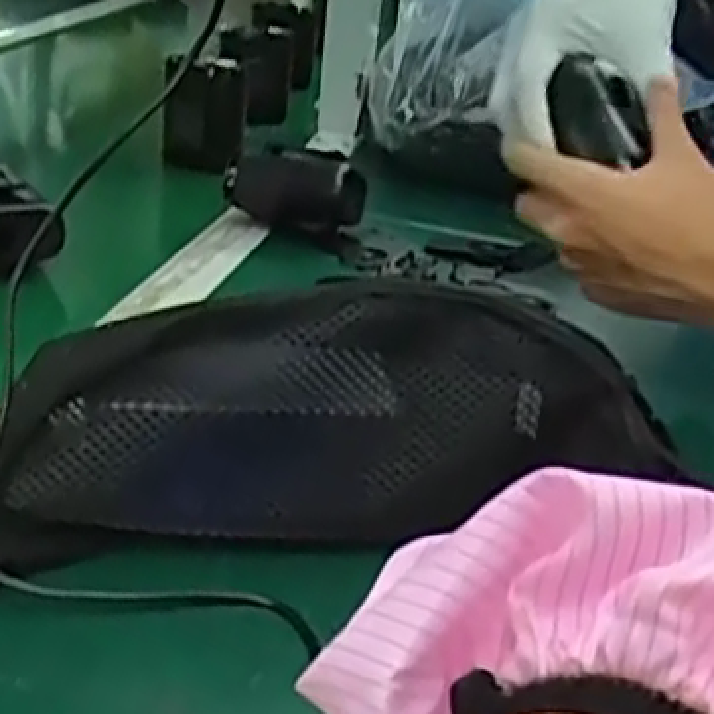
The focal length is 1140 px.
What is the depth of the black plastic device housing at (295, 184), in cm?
75.4
